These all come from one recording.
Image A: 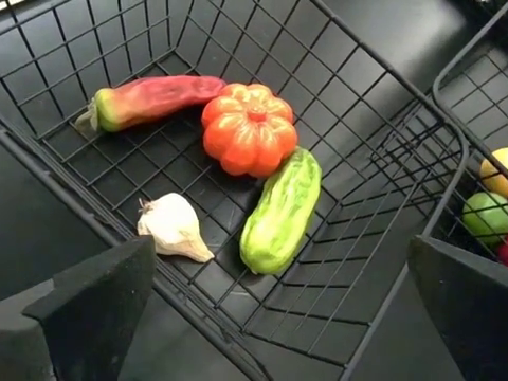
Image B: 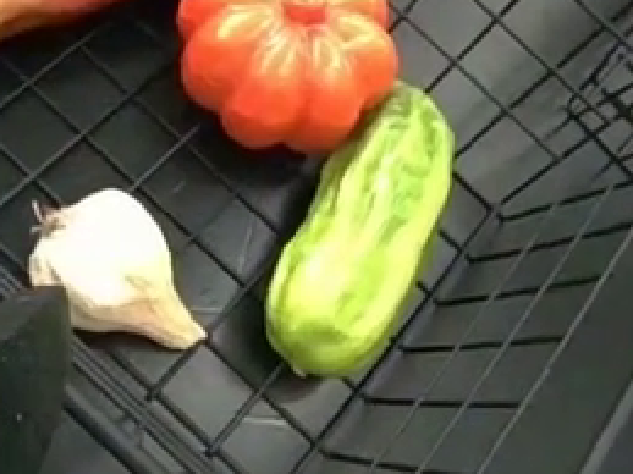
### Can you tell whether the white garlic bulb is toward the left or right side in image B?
left

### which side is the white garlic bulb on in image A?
left

